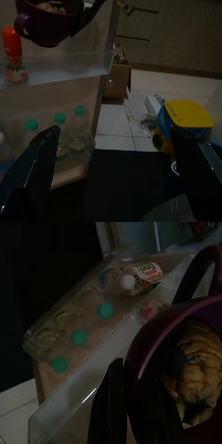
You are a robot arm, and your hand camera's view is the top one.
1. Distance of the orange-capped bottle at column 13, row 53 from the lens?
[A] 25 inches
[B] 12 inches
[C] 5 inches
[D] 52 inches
B
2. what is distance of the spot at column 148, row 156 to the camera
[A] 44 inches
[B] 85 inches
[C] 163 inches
A
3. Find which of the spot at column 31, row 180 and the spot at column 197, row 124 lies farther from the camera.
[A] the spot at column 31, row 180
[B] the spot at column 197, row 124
B
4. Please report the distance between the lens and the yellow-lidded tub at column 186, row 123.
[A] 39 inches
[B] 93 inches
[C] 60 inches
A
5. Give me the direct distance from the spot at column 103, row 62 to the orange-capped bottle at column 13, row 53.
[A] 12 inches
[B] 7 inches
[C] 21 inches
B
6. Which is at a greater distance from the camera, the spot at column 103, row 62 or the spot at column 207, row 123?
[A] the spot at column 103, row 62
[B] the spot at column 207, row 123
B
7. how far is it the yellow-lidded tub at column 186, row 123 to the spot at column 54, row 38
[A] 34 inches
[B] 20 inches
A
